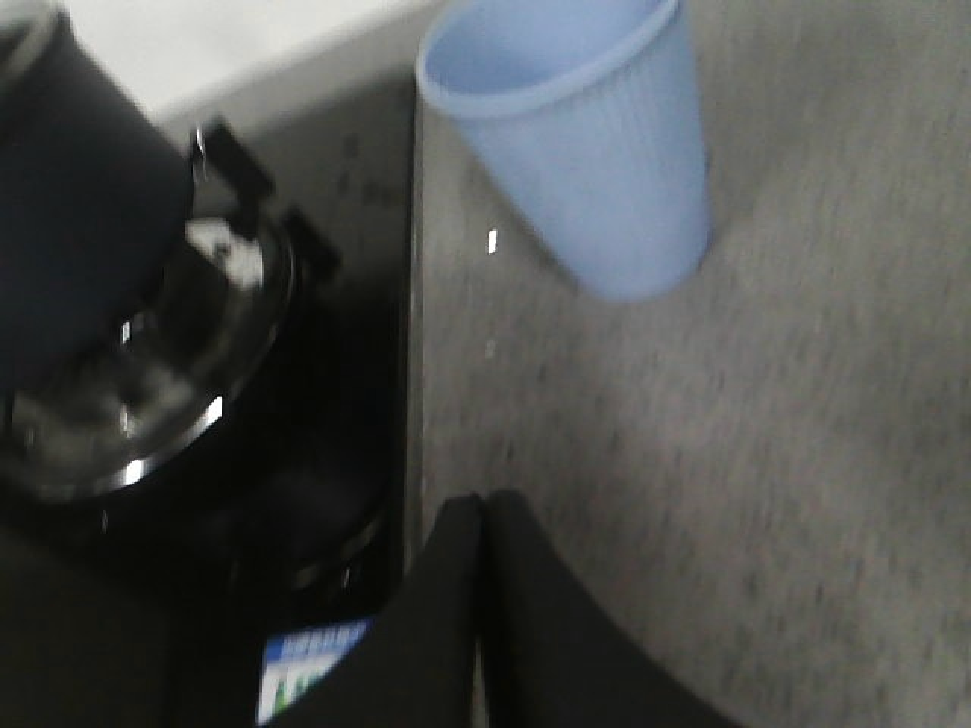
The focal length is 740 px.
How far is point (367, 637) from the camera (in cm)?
7.6
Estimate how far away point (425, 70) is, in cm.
22.9
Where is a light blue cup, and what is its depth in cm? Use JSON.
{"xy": [571, 94], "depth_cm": 19.6}
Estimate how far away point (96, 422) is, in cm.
34.4
